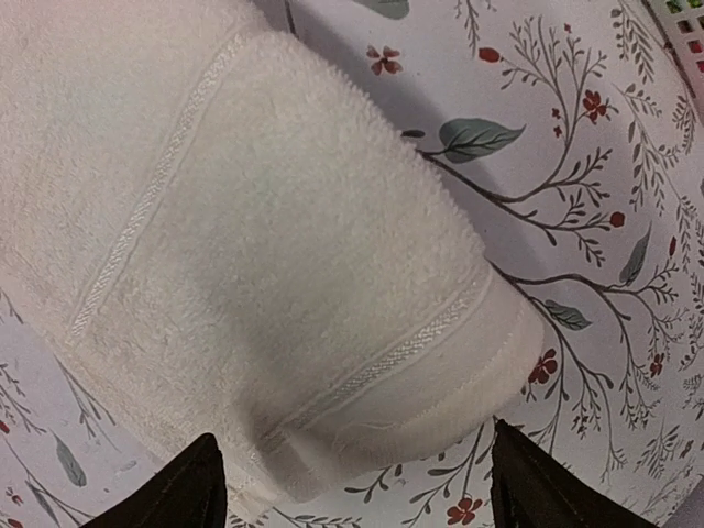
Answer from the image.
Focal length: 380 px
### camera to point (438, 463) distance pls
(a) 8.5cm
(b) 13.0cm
(b)

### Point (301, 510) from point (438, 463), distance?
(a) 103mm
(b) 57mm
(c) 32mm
(b)

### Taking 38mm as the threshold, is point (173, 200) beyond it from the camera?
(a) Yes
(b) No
(a)

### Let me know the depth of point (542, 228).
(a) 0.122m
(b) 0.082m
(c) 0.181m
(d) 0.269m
(a)

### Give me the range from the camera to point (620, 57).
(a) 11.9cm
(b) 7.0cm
(a)

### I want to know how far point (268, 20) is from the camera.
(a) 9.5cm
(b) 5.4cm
(a)

